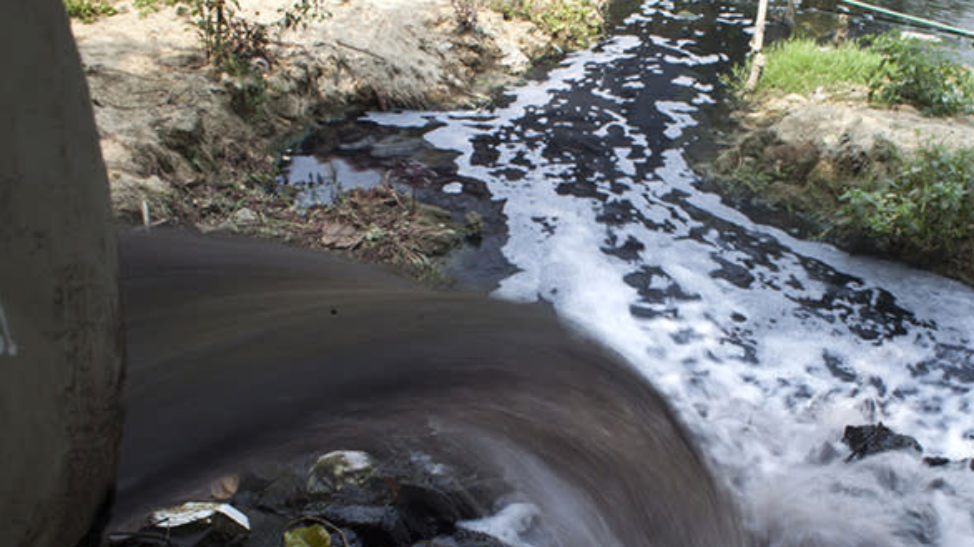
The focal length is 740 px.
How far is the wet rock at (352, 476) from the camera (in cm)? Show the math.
Endpoints: (305, 482), (388, 487)
Physical span ≈ 32.1 cm
Apparent span = sqrt((388 - 305)^2 + (487 - 482)^2) = 83 px
Distance = focal length * physical span / apparent span = 740 * 32.1 / 83 = 286.2 cm
